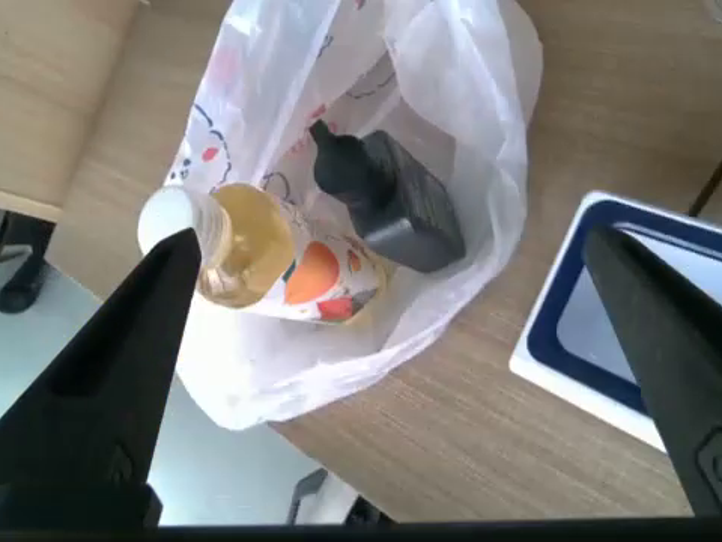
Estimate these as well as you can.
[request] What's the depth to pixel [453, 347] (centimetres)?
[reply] 32 centimetres
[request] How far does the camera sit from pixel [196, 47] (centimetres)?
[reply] 51 centimetres
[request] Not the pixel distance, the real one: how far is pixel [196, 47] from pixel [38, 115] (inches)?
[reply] 8 inches
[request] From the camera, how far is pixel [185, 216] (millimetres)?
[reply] 229 millimetres
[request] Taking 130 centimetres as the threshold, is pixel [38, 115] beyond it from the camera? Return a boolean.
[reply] false
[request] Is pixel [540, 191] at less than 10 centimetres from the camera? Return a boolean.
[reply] false
